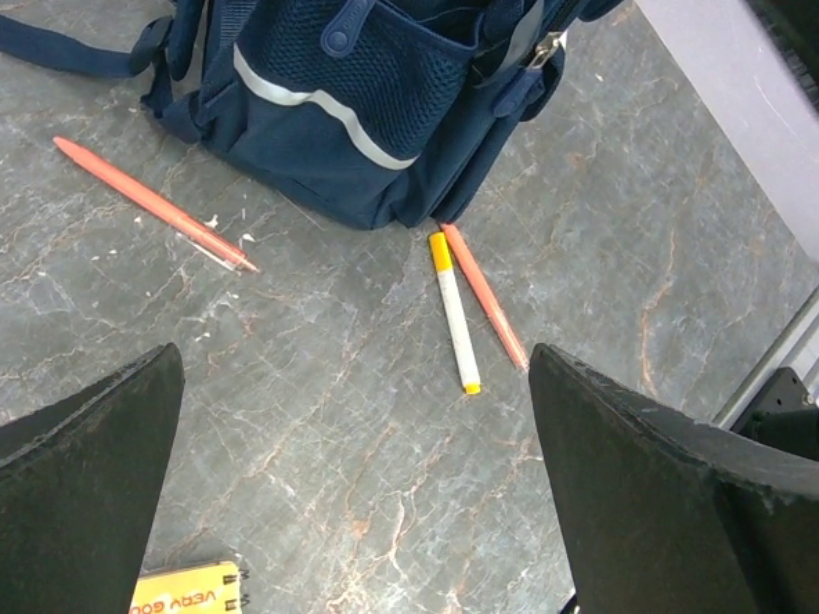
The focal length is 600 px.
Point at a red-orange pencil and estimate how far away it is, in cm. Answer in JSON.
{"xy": [83, 156], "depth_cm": 36.3}
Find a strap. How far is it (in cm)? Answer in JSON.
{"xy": [38, 46], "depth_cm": 37.9}
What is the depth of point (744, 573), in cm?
6.6
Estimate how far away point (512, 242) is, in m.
0.50
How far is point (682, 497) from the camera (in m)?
0.08
